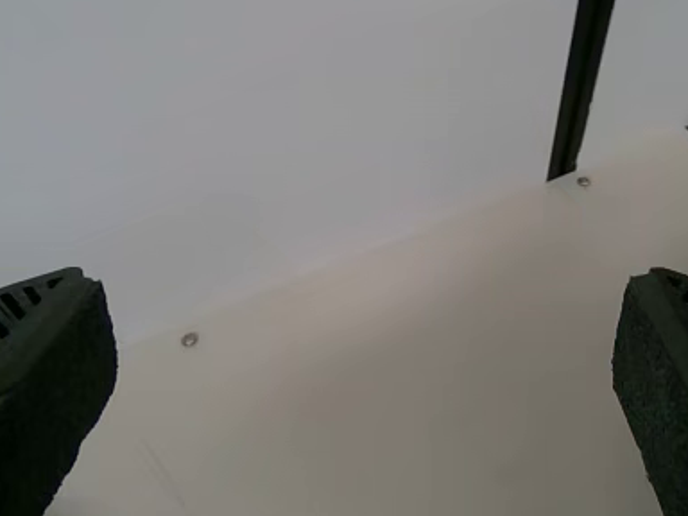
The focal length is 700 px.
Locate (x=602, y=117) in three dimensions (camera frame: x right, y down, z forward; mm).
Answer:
(272, -148, 706)

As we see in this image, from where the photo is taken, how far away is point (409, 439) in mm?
589

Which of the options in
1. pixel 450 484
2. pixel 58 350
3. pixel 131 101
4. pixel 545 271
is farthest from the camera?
pixel 545 271

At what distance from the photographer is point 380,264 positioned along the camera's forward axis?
0.70 meters

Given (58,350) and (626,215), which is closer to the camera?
(58,350)

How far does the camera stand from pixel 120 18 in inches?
17.30

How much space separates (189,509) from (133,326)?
17.1 cm

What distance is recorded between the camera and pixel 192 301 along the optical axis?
0.66m

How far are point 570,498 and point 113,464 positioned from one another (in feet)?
1.22

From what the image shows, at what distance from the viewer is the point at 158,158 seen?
528mm

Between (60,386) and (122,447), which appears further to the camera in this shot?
(122,447)

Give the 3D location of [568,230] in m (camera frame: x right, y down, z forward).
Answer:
(0.233, -0.029, 0.705)

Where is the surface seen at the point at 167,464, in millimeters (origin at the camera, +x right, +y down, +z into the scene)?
(-143, 169, 597)

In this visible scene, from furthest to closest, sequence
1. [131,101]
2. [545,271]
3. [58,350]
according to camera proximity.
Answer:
[545,271] > [131,101] > [58,350]

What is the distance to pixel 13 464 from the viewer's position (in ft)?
0.29

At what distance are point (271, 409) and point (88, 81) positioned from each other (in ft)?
1.01

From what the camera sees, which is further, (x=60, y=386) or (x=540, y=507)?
(x=540, y=507)

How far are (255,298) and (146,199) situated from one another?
174 mm

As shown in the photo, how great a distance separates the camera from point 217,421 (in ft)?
2.02

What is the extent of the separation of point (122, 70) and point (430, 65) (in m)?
0.24

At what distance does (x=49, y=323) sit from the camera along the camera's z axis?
3.97 inches

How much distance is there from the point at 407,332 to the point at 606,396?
0.609 feet

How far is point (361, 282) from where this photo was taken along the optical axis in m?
0.69
